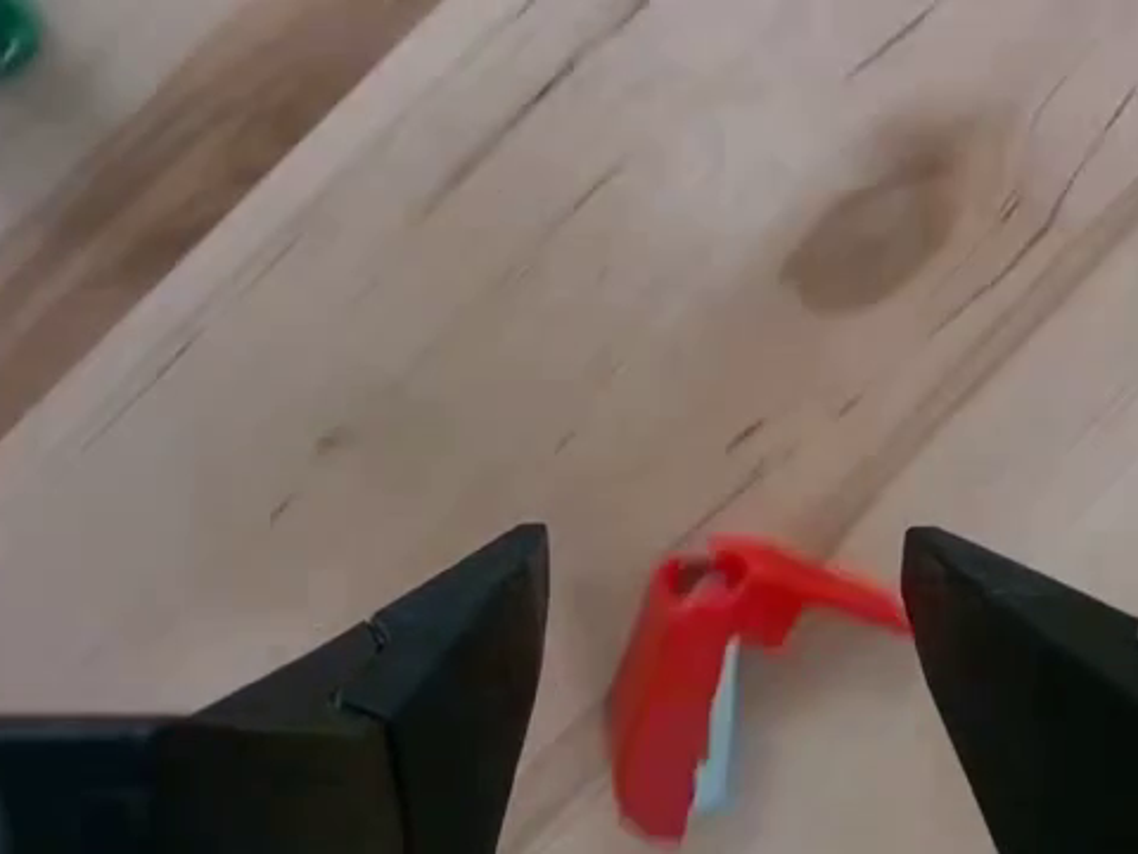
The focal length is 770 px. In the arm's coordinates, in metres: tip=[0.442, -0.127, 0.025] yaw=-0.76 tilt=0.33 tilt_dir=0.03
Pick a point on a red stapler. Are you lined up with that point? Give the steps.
Red stapler: pixel (710, 677)
Spot straight below the gripper: (719, 563)
Gap right in the image ≈ -0.003 m
Gap up in the image ≈ -0.016 m
Image right, in the arm's axes = (cos(yaw), sin(yaw)) = (cos(-0.76), sin(-0.76)) = (0.725, -0.689)
Image up, in the arm's axes = (-sin(yaw), cos(yaw)) = (0.689, 0.725)
Move = gap right * image right + gap up * image up = -0.003 * (0.725, -0.689) + (-0.016) * (0.689, 0.725) = (-0.013, -0.010) m
Goal = tip + move = (0.442, -0.127) + (-0.013, -0.010) = (0.429, -0.137) m
Length of the move = sqrt((-0.013)^2 + (-0.010)^2) = 0.016 m
Lined up (within 0.02 m)? 0.016 < 0.02, so yes
